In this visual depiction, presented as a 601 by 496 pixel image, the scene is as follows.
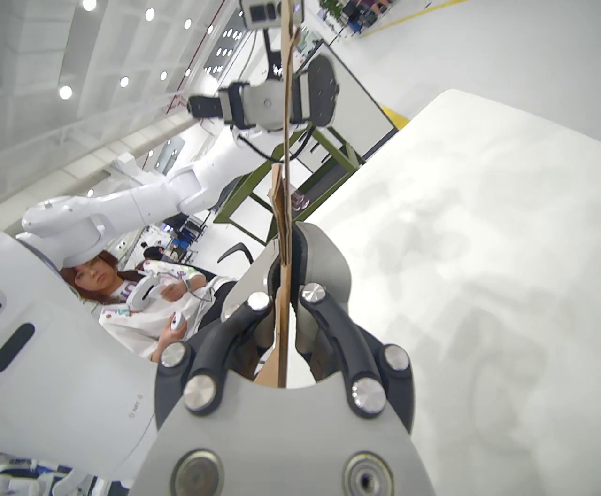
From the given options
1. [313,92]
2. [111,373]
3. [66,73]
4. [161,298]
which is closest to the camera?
[313,92]

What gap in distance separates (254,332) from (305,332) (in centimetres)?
2.1

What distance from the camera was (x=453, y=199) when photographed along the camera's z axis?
0.330m

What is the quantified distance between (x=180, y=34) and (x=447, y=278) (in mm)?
7047

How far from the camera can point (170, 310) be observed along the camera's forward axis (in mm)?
928

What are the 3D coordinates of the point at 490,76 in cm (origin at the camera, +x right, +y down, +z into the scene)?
(93.2, -75.6, 96.7)

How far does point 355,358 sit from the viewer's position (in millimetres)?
65

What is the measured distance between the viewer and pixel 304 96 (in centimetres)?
22.5

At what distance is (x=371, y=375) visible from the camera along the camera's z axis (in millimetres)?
61

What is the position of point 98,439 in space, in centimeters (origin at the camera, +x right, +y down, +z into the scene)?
(-32.3, 33.6, 31.9)

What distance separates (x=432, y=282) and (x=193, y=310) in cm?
91.7

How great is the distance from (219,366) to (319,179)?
1.203 meters

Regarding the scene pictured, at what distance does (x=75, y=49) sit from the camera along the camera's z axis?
10.741ft

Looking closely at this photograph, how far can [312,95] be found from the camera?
0.217 metres

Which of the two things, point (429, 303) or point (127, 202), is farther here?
point (127, 202)

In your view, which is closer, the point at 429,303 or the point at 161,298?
the point at 429,303

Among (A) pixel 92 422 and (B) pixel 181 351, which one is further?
(A) pixel 92 422

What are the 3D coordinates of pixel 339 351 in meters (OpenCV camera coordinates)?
(0.014, 0.036, 0.069)

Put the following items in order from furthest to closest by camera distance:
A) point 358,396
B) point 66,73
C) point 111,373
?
point 66,73 > point 111,373 > point 358,396

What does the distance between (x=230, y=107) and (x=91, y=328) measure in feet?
1.430

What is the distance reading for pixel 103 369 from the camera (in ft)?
1.170

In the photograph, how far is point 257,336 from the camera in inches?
3.21

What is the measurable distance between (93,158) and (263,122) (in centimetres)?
643.5
